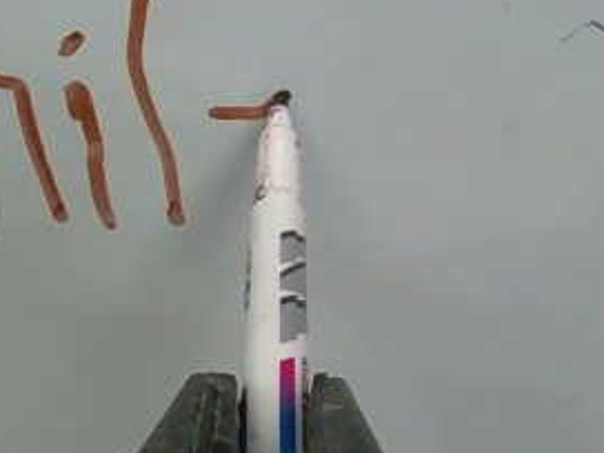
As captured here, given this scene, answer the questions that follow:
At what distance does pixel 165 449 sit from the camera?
0.106 m

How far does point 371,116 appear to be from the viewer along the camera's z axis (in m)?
0.204

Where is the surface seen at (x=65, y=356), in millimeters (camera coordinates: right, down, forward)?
(-53, 29, 217)

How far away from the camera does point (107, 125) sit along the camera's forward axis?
192 mm

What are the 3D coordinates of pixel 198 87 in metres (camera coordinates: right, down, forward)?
(-0.020, -0.027, 0.192)

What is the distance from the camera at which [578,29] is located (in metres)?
0.205

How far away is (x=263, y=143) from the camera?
18.8 cm

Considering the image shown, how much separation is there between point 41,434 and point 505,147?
0.416 ft

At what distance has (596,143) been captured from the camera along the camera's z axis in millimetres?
221

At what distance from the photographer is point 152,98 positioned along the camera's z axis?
0.628 feet

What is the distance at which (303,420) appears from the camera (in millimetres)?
120

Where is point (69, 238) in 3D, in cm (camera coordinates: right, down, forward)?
(-4.9, 0.3, 20.3)

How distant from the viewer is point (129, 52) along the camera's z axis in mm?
185

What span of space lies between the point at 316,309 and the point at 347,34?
0.066 metres

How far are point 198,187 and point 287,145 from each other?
0.028 metres
